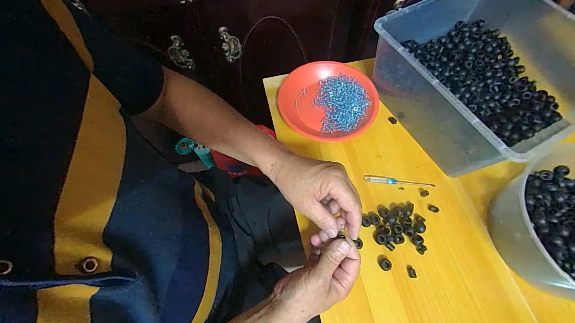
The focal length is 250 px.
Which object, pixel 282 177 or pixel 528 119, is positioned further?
pixel 528 119

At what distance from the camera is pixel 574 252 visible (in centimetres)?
33.9

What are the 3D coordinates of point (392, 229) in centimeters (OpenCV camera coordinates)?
(17.3, 11.3, 40.7)

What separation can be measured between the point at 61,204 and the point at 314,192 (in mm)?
233

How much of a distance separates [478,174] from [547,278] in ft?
0.575

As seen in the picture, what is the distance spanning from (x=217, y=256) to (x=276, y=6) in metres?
0.479

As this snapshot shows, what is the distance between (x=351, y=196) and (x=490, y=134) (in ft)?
0.680

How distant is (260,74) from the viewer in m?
0.622

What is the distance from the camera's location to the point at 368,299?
0.380 metres

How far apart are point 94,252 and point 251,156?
0.638 ft

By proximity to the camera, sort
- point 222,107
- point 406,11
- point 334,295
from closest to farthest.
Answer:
point 334,295
point 222,107
point 406,11

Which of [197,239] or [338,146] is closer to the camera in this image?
[197,239]

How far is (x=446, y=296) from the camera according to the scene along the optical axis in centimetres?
37.3

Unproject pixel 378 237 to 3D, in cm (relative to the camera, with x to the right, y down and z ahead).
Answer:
(14.9, 12.5, 40.3)

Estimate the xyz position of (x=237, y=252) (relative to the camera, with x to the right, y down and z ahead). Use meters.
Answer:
(-0.094, 0.169, 0.457)

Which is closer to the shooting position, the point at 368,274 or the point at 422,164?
the point at 368,274

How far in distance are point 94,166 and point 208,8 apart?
0.413 metres

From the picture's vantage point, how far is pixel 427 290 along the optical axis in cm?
37.6

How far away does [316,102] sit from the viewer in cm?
52.4

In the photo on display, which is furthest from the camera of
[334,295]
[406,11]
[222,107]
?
[406,11]

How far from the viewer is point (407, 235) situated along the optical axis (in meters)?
0.407

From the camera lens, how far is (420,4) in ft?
1.465

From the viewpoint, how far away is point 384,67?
0.471 metres
